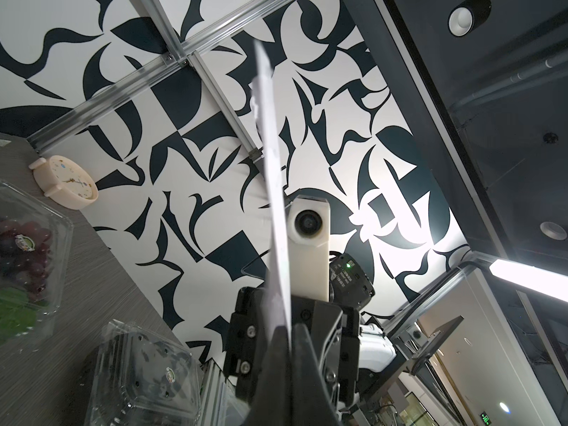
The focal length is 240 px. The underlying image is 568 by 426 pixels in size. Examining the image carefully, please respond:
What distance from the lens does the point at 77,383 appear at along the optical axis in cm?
37.8

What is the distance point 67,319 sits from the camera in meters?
0.42

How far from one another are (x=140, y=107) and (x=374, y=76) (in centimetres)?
71.4

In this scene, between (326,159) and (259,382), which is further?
(326,159)

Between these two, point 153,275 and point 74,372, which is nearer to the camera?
point 74,372

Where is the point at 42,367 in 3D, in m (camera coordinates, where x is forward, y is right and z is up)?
(0.349, -0.343, -0.206)

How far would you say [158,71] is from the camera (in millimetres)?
653

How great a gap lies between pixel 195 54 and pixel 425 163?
0.78 meters

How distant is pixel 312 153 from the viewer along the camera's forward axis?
743 millimetres

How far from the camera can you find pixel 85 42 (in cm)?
48.6

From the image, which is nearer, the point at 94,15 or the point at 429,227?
the point at 94,15

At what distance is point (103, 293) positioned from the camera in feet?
1.71

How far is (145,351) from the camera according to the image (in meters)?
0.41

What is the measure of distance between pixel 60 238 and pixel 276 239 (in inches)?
18.11

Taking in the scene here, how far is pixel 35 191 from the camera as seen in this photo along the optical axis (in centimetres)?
50.7

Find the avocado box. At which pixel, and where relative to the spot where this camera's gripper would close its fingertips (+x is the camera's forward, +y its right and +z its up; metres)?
(142, 376), offset (0.283, -0.221, -0.190)

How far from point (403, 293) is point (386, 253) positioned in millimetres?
147

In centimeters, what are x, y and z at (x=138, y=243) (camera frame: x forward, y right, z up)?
(69.4, -41.8, -8.1)
